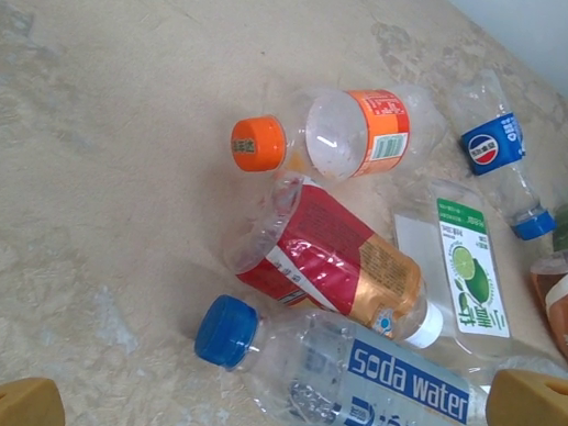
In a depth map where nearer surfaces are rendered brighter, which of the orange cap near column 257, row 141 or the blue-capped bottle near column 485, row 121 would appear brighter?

the orange cap

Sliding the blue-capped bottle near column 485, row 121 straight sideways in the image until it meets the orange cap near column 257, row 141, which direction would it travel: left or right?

left

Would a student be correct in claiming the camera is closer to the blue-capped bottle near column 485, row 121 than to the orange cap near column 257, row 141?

no

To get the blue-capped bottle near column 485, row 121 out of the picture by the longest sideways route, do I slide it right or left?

left

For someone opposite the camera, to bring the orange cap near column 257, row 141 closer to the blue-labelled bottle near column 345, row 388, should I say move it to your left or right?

left

